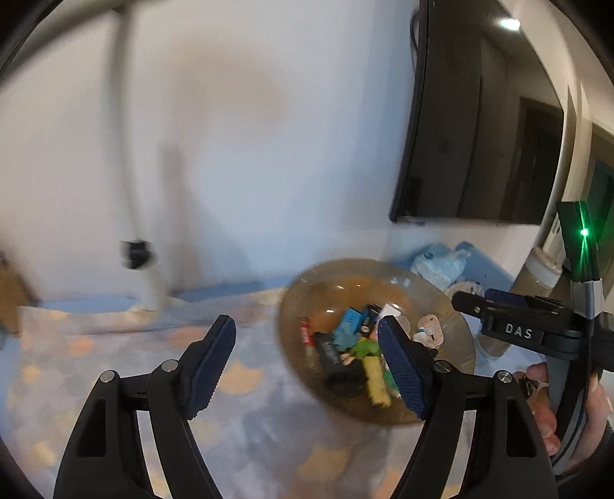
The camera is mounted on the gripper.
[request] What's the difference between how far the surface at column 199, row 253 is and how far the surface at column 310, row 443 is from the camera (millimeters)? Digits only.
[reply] 145
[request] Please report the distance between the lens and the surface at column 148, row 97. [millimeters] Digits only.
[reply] 192
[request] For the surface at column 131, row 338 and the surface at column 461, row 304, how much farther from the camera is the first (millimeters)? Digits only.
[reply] 67
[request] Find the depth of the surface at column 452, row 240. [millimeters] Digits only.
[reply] 563
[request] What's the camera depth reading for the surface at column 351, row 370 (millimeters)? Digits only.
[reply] 250
